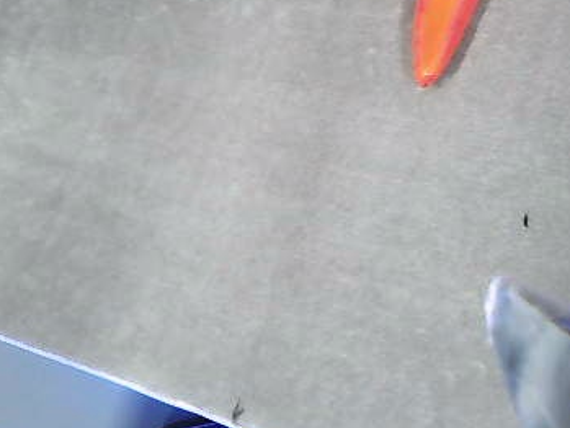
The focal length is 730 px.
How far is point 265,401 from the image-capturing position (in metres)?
0.362

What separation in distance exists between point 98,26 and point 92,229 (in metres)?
0.133

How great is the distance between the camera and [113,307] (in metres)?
0.400

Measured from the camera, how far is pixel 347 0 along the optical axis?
15.84 inches

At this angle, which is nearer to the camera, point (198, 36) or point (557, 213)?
point (557, 213)

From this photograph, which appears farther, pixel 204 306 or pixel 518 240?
pixel 204 306

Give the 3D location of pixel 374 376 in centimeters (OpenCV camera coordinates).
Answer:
(4.1, 7.4, 34.9)

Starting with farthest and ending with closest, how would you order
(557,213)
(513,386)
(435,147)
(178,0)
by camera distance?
(178,0) → (435,147) → (557,213) → (513,386)

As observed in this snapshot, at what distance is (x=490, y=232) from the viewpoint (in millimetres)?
347

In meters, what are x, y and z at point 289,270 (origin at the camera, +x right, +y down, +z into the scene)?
(0.002, 0.028, 0.374)

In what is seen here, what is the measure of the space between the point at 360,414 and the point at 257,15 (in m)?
0.223

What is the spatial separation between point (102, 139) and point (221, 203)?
91 millimetres

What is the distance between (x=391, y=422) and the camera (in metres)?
0.341

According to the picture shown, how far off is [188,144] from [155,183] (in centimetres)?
2.9

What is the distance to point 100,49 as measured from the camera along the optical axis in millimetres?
449

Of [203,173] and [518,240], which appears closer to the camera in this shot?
[518,240]

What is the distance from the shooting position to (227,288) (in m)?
0.383

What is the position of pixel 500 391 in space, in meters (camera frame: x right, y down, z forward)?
(0.092, 0.075, 0.330)

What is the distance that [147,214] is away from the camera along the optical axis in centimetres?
40.8

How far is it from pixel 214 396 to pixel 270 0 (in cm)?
22.0

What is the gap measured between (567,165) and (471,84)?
60 millimetres

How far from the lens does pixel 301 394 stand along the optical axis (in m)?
0.357

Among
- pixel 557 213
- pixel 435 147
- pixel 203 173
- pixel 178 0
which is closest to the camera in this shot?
pixel 557 213
